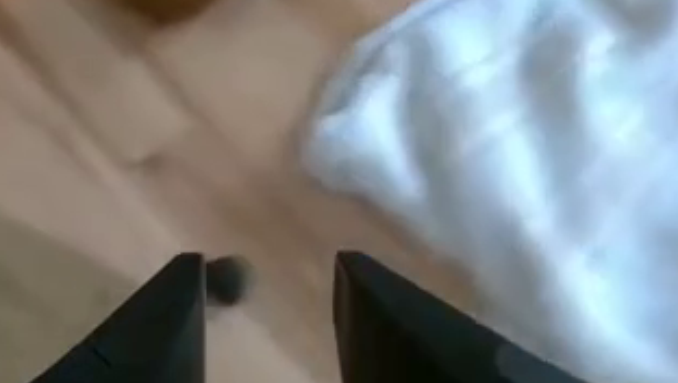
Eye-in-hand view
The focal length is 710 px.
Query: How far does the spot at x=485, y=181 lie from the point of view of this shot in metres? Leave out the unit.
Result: 0.341
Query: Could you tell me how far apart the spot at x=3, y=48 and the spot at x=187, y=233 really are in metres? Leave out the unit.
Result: 0.141
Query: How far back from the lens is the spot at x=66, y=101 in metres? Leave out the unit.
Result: 0.350
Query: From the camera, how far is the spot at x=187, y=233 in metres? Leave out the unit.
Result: 0.346
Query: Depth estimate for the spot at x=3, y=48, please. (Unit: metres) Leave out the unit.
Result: 0.349
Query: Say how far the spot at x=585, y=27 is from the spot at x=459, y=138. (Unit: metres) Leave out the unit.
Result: 0.106
